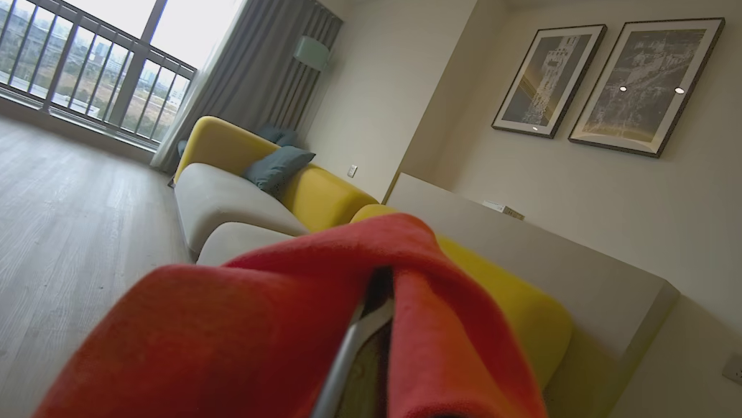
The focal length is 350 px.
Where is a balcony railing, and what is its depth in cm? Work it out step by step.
Position in the image: (41, 50)
Edges: (41, 108), (85, 13)
Size in the image = √((85 - 41)² + (108 - 13)²) = 105 px
Physical size ≈ 77.9 cm
Depth = focal length × physical size / size in the image = 350 × 77.9 / 105 = 259.7 cm
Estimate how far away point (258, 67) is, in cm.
309.0
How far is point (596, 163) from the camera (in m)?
1.50
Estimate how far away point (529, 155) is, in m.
1.75
